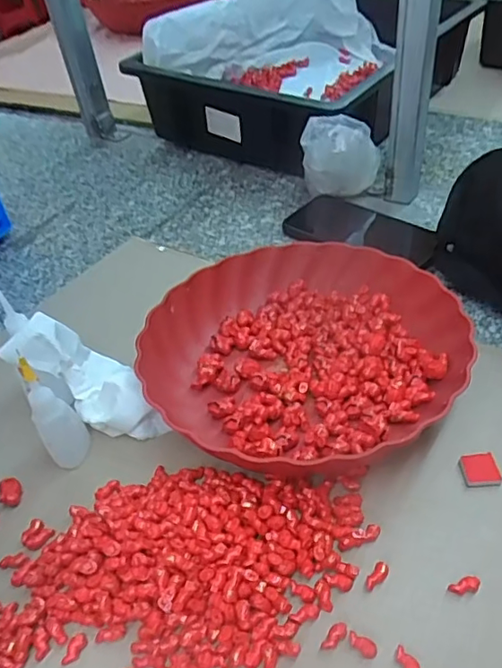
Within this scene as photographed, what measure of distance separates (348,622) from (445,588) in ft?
0.203

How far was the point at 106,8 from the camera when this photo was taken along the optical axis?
127.2 cm

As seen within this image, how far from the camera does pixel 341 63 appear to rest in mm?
987

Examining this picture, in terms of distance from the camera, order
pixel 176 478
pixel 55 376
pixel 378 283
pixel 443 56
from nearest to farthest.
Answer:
pixel 176 478, pixel 55 376, pixel 378 283, pixel 443 56

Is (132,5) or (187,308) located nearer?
(187,308)

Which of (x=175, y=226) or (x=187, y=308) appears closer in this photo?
(x=187, y=308)

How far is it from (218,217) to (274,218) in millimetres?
66

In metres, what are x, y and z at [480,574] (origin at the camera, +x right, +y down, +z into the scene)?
(0.139, 0.144, 0.298)

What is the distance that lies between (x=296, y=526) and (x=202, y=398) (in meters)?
0.151

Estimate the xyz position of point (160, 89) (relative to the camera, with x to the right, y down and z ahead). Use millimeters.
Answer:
(-110, -296, 791)

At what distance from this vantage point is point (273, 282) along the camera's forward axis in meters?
0.525

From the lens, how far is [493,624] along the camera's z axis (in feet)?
0.902

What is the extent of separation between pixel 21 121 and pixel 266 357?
2.323 feet

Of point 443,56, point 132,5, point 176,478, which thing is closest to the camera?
point 176,478

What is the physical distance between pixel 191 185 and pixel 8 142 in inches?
13.11

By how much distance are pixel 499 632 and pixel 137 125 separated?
84.4 cm

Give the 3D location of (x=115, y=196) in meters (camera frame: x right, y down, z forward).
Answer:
(-0.163, -0.158, 0.744)

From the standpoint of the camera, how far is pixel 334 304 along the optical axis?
19.54 inches

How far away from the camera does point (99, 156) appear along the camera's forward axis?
844mm

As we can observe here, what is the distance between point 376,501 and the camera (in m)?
0.347

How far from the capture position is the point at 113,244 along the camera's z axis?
65.2 centimetres

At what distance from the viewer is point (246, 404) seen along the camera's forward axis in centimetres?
41.9

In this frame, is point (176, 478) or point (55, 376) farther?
point (55, 376)
